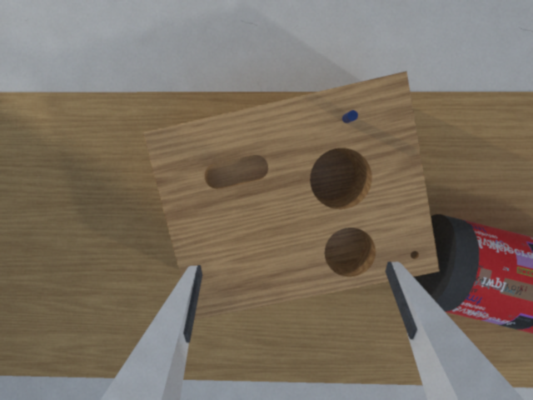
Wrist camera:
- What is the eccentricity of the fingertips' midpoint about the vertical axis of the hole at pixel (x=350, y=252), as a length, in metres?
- About 0.040 metres.
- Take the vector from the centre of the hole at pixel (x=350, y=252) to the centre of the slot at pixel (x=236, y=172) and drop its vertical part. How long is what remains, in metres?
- About 0.088 metres.
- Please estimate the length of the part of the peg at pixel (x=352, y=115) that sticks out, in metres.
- About 0.016 metres.
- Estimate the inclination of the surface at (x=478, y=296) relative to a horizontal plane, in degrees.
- About 16 degrees.
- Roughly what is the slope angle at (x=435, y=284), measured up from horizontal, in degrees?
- About 90 degrees.
